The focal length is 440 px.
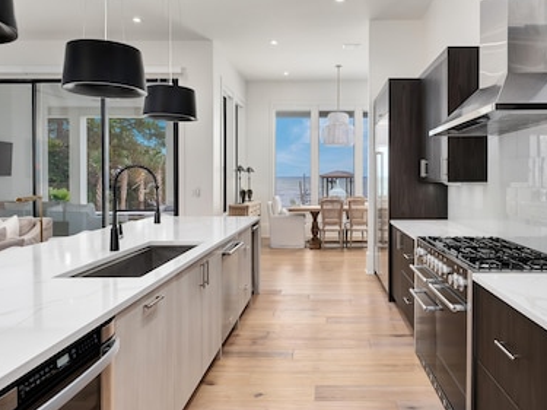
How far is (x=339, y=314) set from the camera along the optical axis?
4.18 metres

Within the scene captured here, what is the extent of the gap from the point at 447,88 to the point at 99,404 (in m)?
3.04

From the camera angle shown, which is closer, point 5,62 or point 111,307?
point 111,307

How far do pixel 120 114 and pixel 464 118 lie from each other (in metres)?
5.76

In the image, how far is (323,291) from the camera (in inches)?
199

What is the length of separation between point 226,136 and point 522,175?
5831 mm

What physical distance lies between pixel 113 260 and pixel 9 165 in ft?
17.8

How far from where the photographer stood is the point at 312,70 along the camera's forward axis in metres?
8.22

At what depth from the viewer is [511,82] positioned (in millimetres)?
2130

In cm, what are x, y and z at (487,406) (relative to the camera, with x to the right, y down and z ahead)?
(91, 85, 182)

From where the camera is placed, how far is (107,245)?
2883 millimetres

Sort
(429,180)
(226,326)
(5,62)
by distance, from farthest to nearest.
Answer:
1. (5,62)
2. (429,180)
3. (226,326)

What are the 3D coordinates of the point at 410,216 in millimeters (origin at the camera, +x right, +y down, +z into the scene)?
(1410, 116, 4380)

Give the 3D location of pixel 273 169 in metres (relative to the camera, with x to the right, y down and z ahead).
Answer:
(0.04, -0.75, 9.31)

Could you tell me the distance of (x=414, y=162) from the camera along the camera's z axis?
4319 millimetres

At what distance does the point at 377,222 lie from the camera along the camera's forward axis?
545 centimetres

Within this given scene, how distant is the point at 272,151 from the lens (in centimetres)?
929

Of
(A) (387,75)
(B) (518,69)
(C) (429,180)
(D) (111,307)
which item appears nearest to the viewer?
(D) (111,307)

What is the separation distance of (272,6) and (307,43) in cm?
146

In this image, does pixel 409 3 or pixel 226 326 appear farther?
pixel 409 3

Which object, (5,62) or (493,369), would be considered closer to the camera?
(493,369)

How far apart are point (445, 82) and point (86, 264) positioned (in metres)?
2.78

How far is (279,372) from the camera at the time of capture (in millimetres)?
3009
